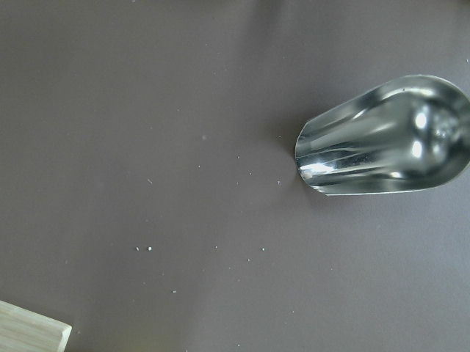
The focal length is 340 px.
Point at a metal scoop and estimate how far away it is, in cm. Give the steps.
Pixel: (382, 138)
Edges: (379, 85), (386, 192)
Span in the image = √((386 − 379)² + (192 − 85)²) = 107 px
Actual span ≈ 9.2 cm
Depth = focal length × actual span ÷ span in the image = 340 × 9.2 ÷ 107 = 29.2 cm
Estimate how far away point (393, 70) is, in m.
0.329
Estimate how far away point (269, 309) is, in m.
0.305
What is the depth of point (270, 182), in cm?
31.5
